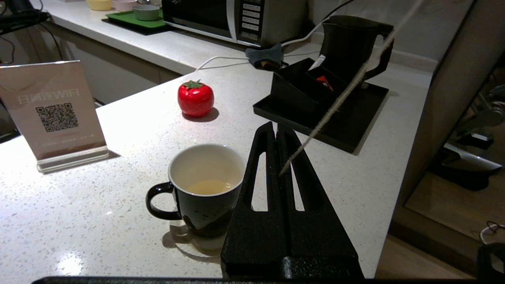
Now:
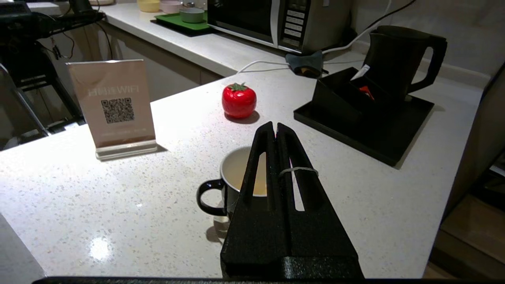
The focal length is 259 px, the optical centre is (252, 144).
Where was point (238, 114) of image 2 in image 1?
[195, 113]
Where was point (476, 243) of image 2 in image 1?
[437, 217]
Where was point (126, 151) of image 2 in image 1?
[72, 161]
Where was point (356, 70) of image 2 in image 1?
[312, 60]
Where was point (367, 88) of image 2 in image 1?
[324, 78]
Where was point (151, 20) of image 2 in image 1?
[103, 19]
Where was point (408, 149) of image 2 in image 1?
[365, 135]
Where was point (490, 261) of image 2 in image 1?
[449, 232]
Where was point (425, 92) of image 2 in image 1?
[380, 79]
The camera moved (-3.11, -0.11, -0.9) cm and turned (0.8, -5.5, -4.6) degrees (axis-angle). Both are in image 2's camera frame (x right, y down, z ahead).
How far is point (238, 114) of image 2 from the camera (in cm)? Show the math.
Match in image 1: (195, 113)
Lens distortion: small
With the camera's turn undone = (195, 113) rotated by (-0.8, 5.5, 4.6) degrees = (223, 114)
Disparity in x = 223 - 238 = -15 px
Pixels from centre = 223 - 252 = -29 px
Depth = (focal length · move right - pixels from centre · move ahead) / disparity = (259 · (-3.11) - (-29) · (-0.9)) / (-15) = (-805.49 - 26.1) / (-15) = -831.59 / (-15) = 55.4 cm
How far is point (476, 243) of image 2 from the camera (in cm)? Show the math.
Match in image 1: (437, 217)
Lens distortion: small
With the camera's turn undone = (437, 217) rotated by (-0.8, 5.5, 4.6) degrees = (471, 244)
Disparity in x = 471 - 476 = -5 px, too small to triangulate
Estimated depth ≈ 126.8 cm
